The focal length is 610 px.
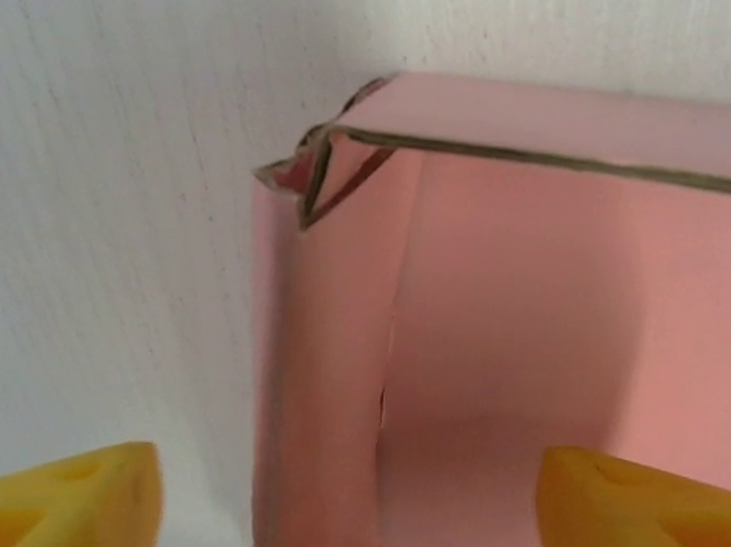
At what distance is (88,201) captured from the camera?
0.341ft

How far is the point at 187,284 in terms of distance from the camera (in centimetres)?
10.9

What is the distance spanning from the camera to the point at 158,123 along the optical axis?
9.3cm

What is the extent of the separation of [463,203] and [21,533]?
71 millimetres

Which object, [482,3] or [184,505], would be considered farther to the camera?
[184,505]

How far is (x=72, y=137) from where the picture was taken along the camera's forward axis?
9.8 centimetres

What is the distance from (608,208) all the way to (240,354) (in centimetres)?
6.9

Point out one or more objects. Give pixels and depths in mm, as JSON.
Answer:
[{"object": "paper box", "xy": [532, 323], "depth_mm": 100}]

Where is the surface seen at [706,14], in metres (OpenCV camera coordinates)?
(0.040, -0.030, 0.071)

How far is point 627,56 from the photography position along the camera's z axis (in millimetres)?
75

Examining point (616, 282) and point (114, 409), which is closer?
point (616, 282)

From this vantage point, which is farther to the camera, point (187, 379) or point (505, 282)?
point (187, 379)

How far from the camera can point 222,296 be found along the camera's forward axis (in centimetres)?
10.9

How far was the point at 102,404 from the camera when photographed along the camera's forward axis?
132 millimetres

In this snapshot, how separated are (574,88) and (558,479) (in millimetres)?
52

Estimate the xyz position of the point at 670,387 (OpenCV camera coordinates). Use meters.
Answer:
(0.048, 0.018, 0.099)

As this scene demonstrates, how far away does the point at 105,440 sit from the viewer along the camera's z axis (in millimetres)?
138
